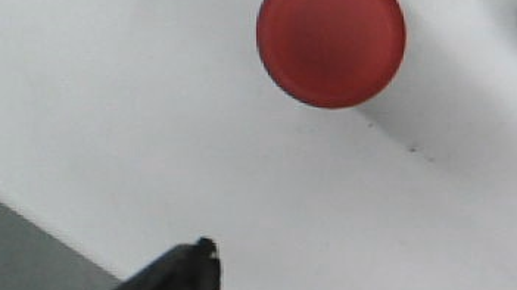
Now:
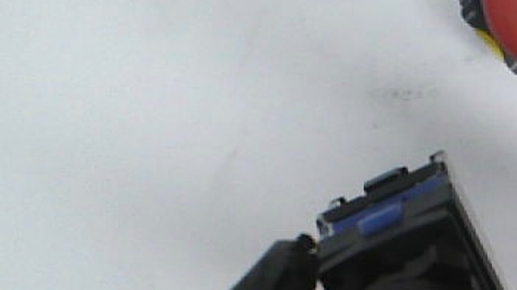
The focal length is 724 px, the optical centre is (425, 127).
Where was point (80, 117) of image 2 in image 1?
out of view
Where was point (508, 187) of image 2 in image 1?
[410, 75]
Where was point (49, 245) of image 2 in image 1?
out of view
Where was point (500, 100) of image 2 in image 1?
out of view
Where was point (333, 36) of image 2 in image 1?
out of view
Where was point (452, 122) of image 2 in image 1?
hidden
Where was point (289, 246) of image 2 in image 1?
on the gripper
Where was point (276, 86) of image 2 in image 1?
out of view
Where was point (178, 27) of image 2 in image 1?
out of view
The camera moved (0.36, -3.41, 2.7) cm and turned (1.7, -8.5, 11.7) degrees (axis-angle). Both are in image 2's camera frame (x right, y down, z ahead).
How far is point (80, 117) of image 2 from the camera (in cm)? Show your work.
Match in image 1: out of view, so can't triangulate
Depth ≈ 23.9 cm
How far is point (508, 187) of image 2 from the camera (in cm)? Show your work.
Match in image 1: (410, 75)
Lens distortion: small
With the camera's turn undone = (410, 75) rotated by (-1.7, 8.5, -11.7) degrees = (509, 89)
Parallax in y = 89 − 187 = -98 px
Pixels from centre = 89 − 127 = -38 px
Depth = (focal length × move down − pixels from centre × move ahead) / parallax = (724 × (-3.41) − (-38) × 2.7) / (-98) = (-2468.84 − (-102.6)) / (-98) = -2366.24 / (-98) = 24.1 cm
